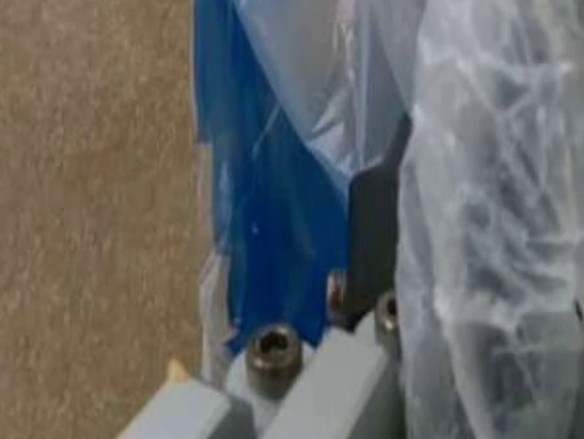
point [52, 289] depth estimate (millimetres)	408
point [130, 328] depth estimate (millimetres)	411
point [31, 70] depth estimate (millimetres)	430
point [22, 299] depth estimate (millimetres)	404
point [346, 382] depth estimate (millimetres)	86
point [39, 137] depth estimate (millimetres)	423
